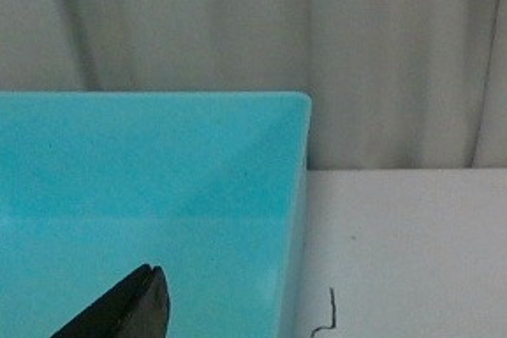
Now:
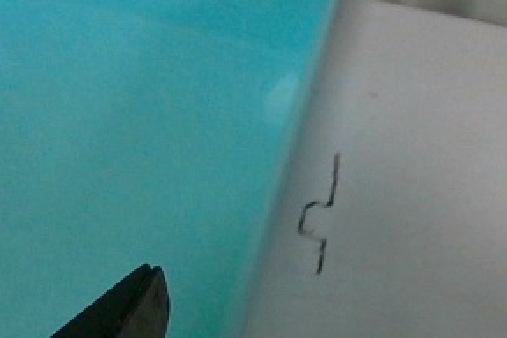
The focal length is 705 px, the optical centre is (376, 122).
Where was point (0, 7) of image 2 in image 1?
[27, 236]
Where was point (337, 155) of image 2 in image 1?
[331, 289]
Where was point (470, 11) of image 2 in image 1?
[420, 161]
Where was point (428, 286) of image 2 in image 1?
out of view
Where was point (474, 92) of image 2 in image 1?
[437, 221]
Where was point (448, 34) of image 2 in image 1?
[405, 183]
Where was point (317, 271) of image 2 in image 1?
out of view
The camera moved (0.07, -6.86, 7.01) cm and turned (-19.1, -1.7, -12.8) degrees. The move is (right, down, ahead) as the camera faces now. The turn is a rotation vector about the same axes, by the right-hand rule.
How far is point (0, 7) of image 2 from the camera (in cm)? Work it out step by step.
In image 1: (27, 236)
Lens distortion: small
Corrected for the turn = (27, 236) rotated by (19.1, 1.7, 12.8) degrees = (56, -78)
Shift in y = -78 - 7 = -85 px
Pixels from centre = -78 - 122 = -200 px
Depth = (focal length × move down - pixels from centre × move ahead) / shift = (705 × (-6.86) - (-200) × 7.01) / (-85) = (-4836.3 - (-1402)) / (-85) = -3434.3 / (-85) = 40.4 cm
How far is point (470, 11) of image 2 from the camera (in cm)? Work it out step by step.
In image 1: (420, 161)
Lens distortion: small
Corrected for the turn = (420, 161) rotated by (19.1, 1.7, 12.8) degrees = (460, -66)
Shift in y = -66 - 11 = -77 px
Pixels from centre = -66 - 122 = -188 px
Depth = (focal length × move down - pixels from centre × move ahead) / shift = (705 × (-6.86) - (-188) × 7.01) / (-77) = (-4836.3 - (-1317.88)) / (-77) = -3518.42 / (-77) = 45.7 cm
